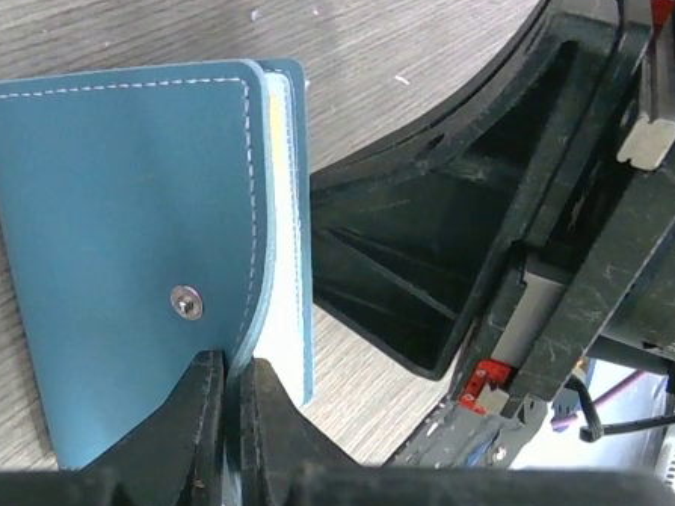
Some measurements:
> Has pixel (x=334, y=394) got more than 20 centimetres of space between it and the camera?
yes
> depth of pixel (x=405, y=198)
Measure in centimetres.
17.6 centimetres
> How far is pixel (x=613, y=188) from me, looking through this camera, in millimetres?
140 millimetres
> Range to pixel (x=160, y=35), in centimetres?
18.2 centimetres
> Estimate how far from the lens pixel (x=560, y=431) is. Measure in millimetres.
520 millimetres
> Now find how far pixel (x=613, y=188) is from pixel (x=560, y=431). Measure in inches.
16.7 inches
